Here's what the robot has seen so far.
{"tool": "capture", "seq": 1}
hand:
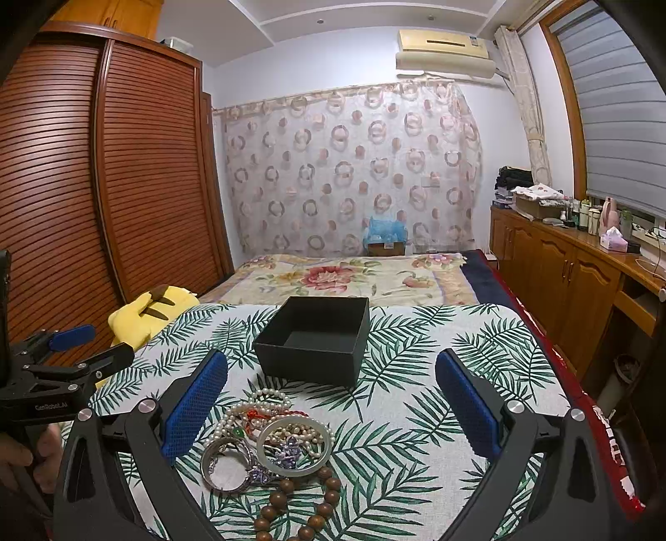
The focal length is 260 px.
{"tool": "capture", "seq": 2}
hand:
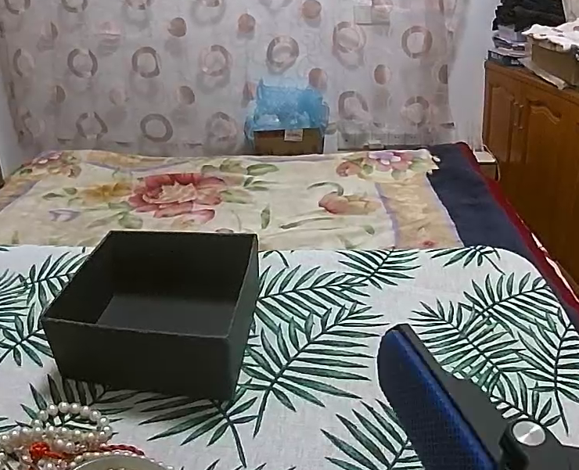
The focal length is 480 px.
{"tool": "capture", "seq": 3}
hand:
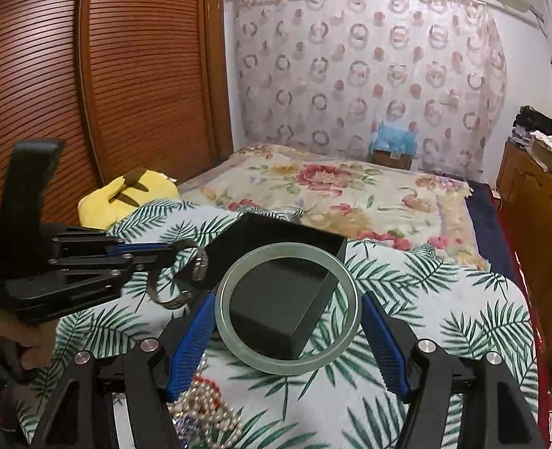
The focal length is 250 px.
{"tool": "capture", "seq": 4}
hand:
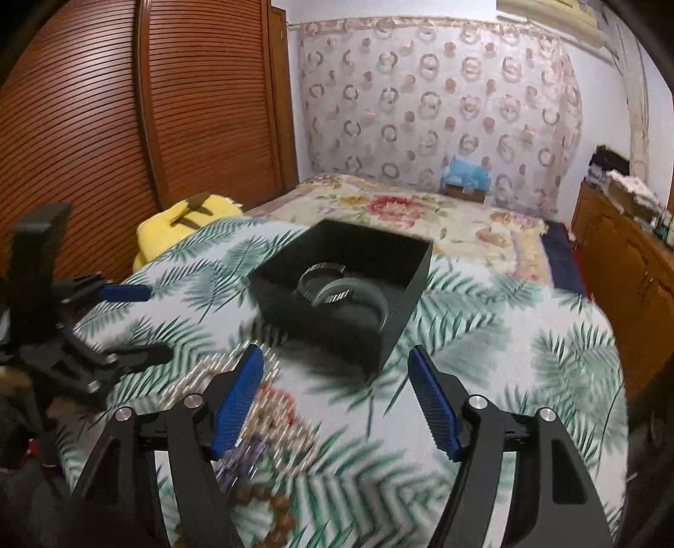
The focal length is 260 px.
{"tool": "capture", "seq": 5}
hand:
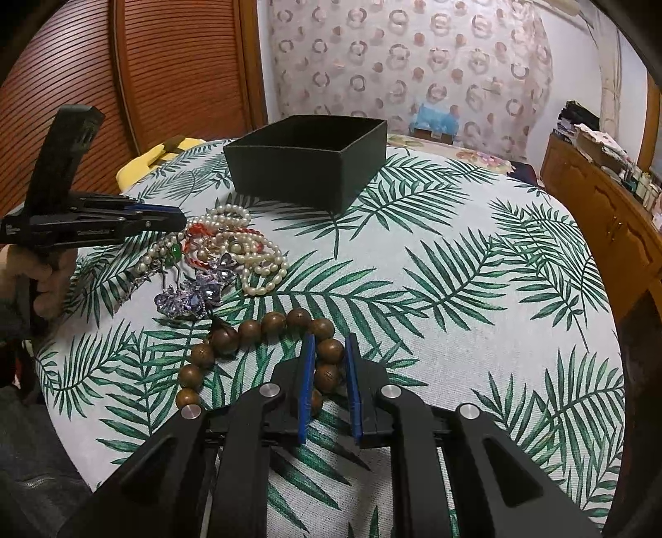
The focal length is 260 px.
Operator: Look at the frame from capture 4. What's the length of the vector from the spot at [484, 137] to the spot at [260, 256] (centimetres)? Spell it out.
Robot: one hundred ninety-five centimetres
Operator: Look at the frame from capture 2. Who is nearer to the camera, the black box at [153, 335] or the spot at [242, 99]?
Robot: the black box at [153, 335]
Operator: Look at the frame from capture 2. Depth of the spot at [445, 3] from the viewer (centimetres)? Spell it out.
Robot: one hundred ninety-five centimetres
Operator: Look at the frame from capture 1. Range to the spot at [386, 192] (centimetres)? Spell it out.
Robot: two hundred six centimetres
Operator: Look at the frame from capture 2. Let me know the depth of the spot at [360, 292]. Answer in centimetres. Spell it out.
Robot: forty-one centimetres
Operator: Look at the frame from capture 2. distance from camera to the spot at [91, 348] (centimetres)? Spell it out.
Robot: twenty-nine centimetres
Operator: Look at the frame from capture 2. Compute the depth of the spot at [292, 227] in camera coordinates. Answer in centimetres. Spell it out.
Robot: one hundred fourteen centimetres
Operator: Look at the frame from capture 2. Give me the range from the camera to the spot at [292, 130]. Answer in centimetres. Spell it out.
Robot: two hundred five centimetres
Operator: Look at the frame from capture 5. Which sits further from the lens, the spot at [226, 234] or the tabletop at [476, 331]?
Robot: the spot at [226, 234]
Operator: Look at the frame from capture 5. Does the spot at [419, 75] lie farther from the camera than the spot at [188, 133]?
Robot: yes
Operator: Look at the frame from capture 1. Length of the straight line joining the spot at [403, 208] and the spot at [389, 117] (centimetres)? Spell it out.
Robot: eighty centimetres
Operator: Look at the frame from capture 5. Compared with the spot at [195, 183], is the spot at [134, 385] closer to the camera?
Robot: yes
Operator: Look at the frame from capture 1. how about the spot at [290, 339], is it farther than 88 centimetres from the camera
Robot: no
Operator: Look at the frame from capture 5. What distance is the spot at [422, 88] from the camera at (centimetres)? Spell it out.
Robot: one hundred forty-six centimetres
